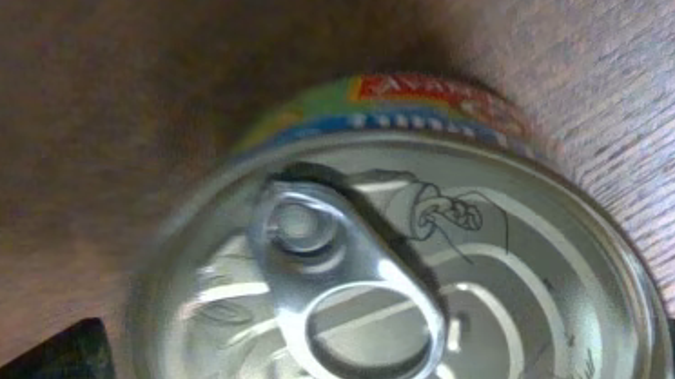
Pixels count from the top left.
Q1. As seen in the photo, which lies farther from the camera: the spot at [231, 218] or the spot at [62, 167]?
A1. The spot at [62, 167]

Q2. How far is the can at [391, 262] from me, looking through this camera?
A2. 7.7 cm

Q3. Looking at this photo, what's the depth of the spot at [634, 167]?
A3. 9.9 cm

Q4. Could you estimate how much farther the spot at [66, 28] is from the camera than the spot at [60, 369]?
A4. 2.2 cm

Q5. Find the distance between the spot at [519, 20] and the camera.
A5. 9.1 cm

